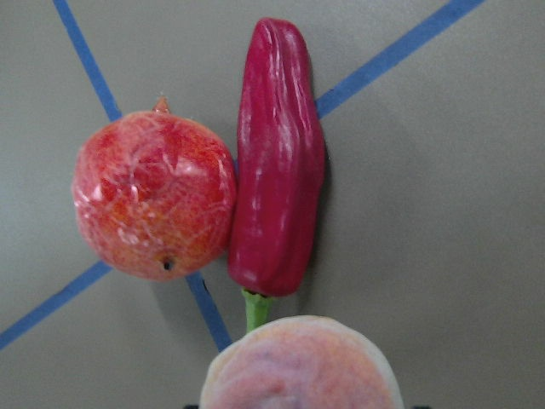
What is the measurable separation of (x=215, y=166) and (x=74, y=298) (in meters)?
0.157

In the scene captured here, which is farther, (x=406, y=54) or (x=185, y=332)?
(x=185, y=332)

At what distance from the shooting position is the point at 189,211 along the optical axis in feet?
0.525

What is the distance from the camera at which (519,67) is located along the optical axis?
17.1cm

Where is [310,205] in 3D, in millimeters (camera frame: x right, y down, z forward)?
(17, 1, 179)

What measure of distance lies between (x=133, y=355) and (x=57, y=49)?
21.9 cm

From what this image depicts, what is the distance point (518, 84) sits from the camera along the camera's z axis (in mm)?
171

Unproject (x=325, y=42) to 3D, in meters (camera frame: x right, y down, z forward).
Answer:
(0.028, -0.084, 0.206)

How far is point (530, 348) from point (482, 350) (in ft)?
0.059

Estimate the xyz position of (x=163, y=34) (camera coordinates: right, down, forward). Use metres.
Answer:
(-0.069, -0.106, 0.247)

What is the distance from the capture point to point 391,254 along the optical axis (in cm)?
18.6

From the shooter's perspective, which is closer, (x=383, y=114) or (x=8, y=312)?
(x=383, y=114)

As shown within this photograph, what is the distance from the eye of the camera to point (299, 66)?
192 mm

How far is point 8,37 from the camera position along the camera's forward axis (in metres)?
0.302

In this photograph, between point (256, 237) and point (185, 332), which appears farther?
point (185, 332)

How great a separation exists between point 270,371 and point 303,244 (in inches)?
2.34

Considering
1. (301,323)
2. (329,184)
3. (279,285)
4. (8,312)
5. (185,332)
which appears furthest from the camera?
(8,312)

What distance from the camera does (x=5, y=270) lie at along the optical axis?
28.3cm

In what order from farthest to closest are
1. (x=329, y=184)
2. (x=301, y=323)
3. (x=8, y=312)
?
(x=8, y=312)
(x=329, y=184)
(x=301, y=323)

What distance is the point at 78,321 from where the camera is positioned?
0.834 ft

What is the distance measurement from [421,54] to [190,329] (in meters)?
0.188

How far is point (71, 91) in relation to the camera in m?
0.273

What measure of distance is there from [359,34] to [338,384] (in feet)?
0.535
